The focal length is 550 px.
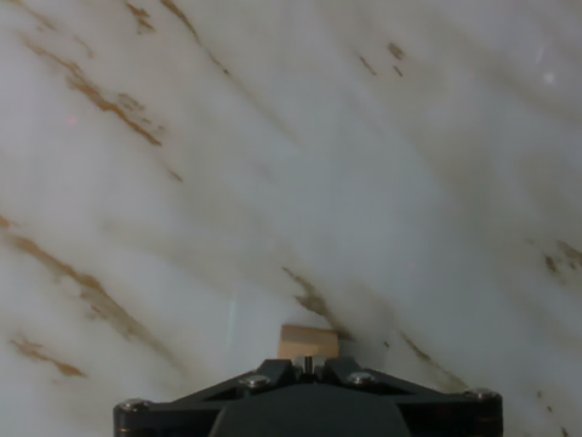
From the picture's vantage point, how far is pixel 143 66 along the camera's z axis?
29.7 centimetres

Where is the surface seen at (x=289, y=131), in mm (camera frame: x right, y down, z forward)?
(-1, -47, 296)

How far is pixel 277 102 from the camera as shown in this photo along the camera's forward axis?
296 mm

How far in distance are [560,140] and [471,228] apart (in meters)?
0.068

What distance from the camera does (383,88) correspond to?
0.293 metres

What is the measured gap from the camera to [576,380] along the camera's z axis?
0.979 ft

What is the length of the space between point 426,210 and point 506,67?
0.289 ft

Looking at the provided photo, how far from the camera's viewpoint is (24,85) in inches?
11.80

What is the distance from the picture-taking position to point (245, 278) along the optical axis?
0.992 feet

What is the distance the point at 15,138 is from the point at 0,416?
0.153 meters

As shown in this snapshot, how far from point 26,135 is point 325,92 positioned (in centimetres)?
16.2

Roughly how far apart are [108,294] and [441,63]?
0.722ft

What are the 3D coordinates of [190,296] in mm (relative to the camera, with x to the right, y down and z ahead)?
(-55, 43, 304)

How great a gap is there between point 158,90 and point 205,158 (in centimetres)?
4.4

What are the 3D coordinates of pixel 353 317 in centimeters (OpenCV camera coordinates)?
(3.5, 5.5, 30.1)

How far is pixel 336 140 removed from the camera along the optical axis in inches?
11.65

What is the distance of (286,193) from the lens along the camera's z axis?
0.980 ft

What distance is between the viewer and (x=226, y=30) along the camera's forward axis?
0.294 metres
